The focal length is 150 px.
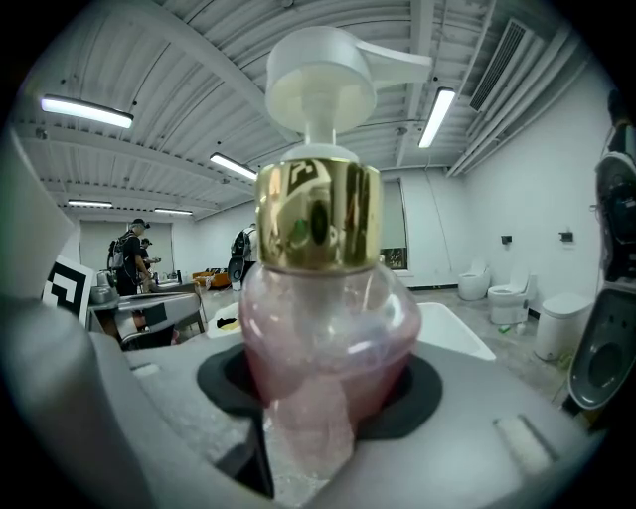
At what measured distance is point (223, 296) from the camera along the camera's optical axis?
3.586m

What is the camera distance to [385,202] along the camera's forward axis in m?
3.244

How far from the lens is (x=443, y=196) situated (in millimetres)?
2660

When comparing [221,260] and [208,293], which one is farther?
[221,260]

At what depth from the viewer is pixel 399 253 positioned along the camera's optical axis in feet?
10.525

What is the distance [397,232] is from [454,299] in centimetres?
183.3

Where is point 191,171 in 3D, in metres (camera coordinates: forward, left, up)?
(2.109, 2.401, 1.553)

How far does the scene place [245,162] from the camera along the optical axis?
2526 mm

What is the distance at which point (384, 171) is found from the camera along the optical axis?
3.125 meters

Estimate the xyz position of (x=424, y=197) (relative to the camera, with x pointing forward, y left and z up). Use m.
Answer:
(2.837, -2.356, 1.265)

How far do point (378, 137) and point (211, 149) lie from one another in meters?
2.852

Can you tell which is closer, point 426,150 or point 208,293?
point 426,150

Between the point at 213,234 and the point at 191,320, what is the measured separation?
14.311 feet

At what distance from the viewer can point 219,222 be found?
15.936ft

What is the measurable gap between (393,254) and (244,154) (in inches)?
144.89

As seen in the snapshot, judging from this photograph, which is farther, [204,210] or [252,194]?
[204,210]

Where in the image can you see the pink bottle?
(318,317)

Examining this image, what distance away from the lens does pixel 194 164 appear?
2112 millimetres
